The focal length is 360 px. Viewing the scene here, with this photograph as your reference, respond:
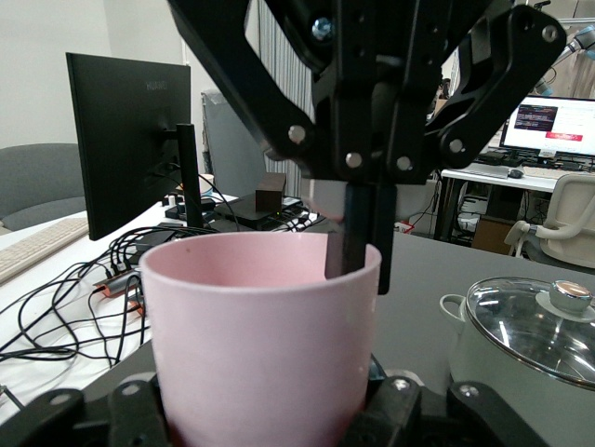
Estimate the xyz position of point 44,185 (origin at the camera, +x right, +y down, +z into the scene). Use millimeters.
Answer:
(-1154, -187, 1606)

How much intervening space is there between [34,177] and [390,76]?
1901 millimetres

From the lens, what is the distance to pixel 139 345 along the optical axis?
620 mm

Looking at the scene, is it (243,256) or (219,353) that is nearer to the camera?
(219,353)

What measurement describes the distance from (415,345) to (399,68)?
61.8cm

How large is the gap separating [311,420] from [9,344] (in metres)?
0.737

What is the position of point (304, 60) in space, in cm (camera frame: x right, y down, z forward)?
(0.1, -5.8, 12.4)

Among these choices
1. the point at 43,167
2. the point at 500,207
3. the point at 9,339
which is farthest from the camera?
the point at 500,207

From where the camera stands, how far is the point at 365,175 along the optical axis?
11.6cm

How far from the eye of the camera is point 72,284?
78.5 cm

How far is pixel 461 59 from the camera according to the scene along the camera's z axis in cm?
14.8

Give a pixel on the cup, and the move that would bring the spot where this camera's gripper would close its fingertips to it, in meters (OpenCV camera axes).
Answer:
[265,340], offset (0.003, -0.038, -0.088)

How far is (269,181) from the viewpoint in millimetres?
1198

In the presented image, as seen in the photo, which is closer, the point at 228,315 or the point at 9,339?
the point at 228,315

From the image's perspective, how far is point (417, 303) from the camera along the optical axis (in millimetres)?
770

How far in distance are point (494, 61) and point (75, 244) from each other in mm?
1089

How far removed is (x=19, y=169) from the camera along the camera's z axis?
1536mm

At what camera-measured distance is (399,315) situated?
0.727 meters
